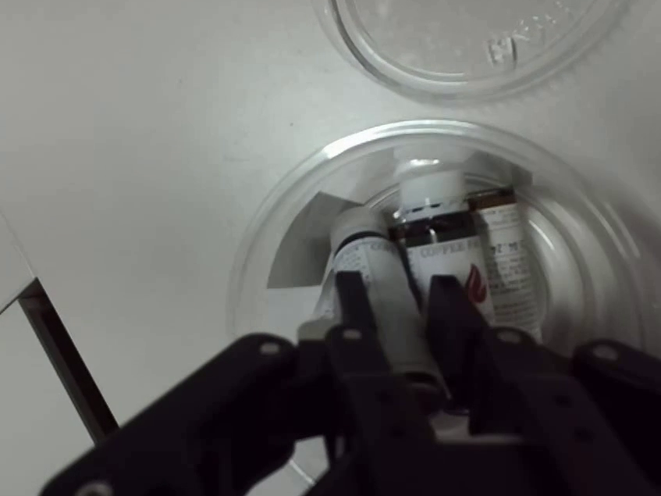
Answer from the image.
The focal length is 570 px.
Tell me the distance from the camera to the bowl near x=332, y=150. Measure in metres. Leave out the unit.
Answer:
0.246
How far into the scene is the spot at x=615, y=6, counting from the camera in metres? Leave out the unit.
Answer:
0.208
Which one is more distant from the lens: the spot at x=546, y=161 or the bottle near x=391, y=301?
Answer:
spot at x=546, y=161
depth from camera for the spot at x=130, y=147
Measure in metres. Leave out the unit.
Answer:
0.282
Work out how much farther the spot at x=51, y=431 lies from the camera than the spot at x=597, y=282 does. Measure in metres. Leave out the unit.
Answer:
0.098
How much distance separates the camera from the spot at x=345, y=108 in metres? Leave out the unit.
Answer:
0.244
How far off is the spot at x=109, y=387 from whoever took this picture in metres? Leave out the unit.
Answer:
0.295
